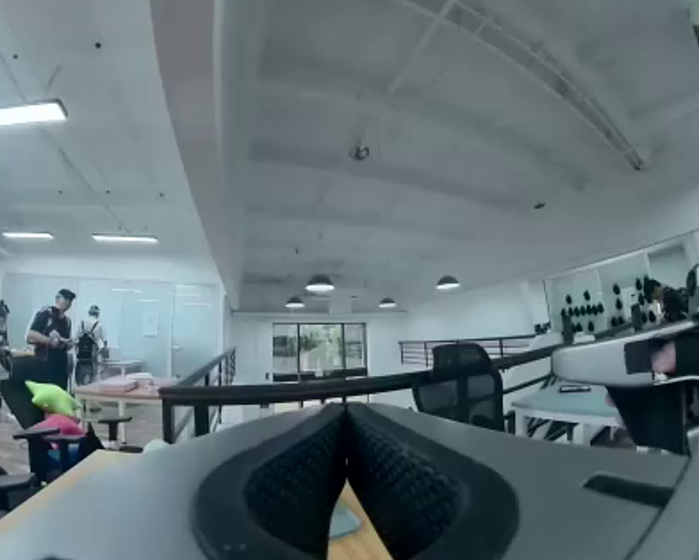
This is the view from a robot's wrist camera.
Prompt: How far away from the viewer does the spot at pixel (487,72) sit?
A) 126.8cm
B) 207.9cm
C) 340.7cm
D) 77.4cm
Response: B) 207.9cm

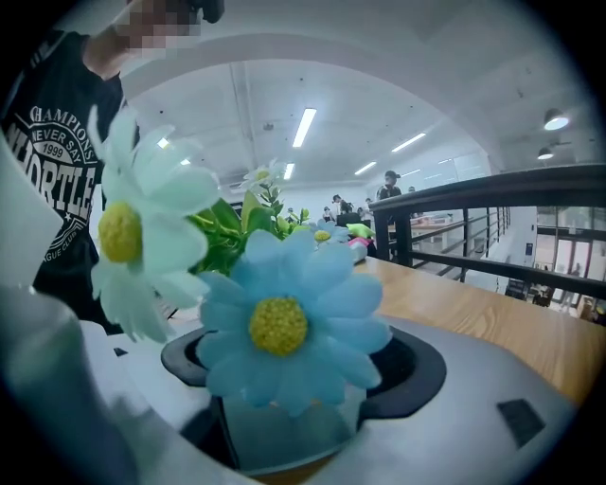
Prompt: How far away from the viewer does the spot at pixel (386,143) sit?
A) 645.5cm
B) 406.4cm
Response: B) 406.4cm

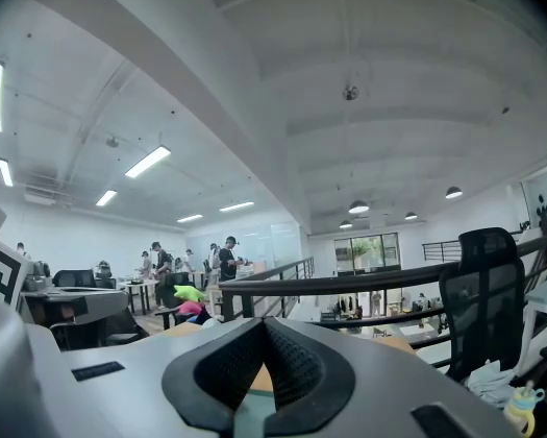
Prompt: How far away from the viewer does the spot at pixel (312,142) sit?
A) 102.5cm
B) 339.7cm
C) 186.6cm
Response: B) 339.7cm

